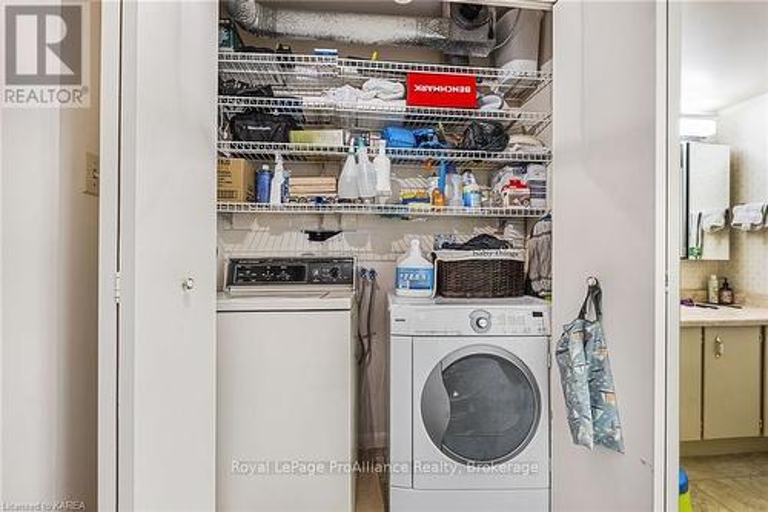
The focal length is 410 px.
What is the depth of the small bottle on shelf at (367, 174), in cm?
209.4
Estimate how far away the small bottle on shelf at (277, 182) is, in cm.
211.9
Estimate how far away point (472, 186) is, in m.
2.234
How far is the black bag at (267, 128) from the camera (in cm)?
206.1
